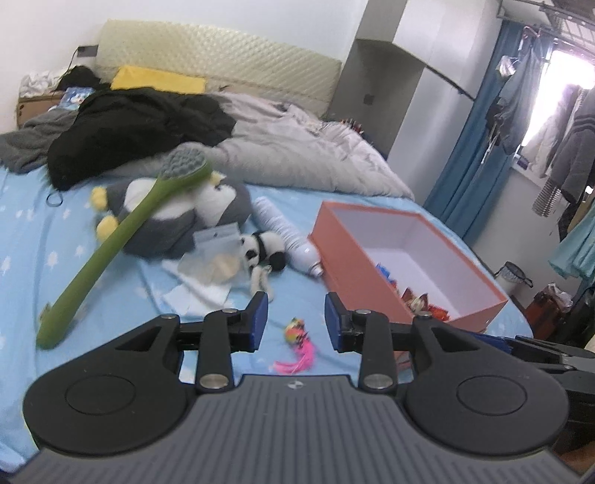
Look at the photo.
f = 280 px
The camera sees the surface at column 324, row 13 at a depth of 1.638 m.
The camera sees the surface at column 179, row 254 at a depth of 0.465 m.
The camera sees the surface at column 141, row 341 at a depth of 0.076 m.
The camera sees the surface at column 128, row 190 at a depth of 0.445 m.
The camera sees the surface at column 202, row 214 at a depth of 0.498 m.
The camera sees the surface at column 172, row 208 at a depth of 0.452 m.
